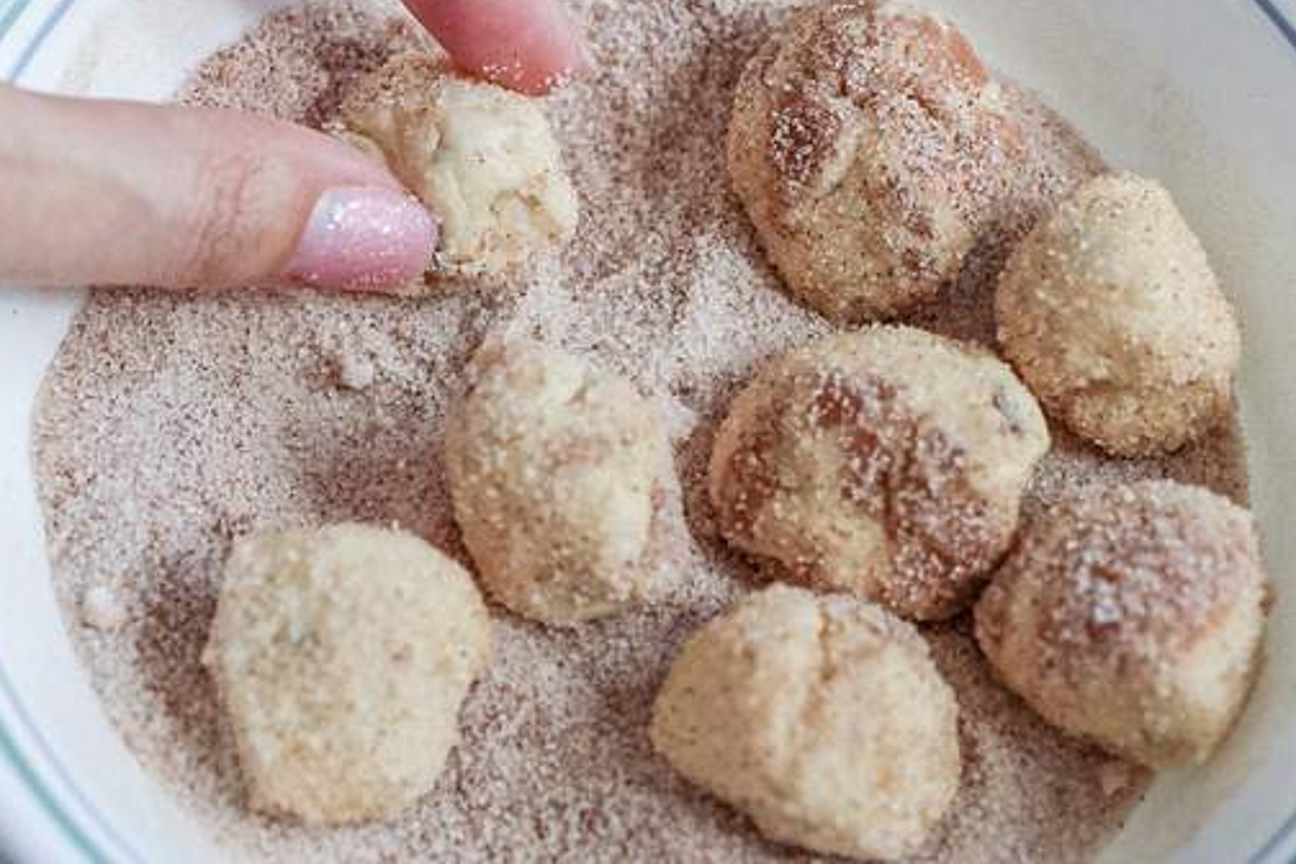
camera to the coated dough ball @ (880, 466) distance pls 31.2 centimetres
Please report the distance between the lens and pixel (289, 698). 30.0 centimetres
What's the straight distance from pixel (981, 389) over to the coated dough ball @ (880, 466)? 1.7 centimetres
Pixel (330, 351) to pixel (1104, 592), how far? 10.3 centimetres
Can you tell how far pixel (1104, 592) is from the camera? 29.9 centimetres
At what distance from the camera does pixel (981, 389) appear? 31.7 centimetres
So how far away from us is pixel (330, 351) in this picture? 33.4 centimetres
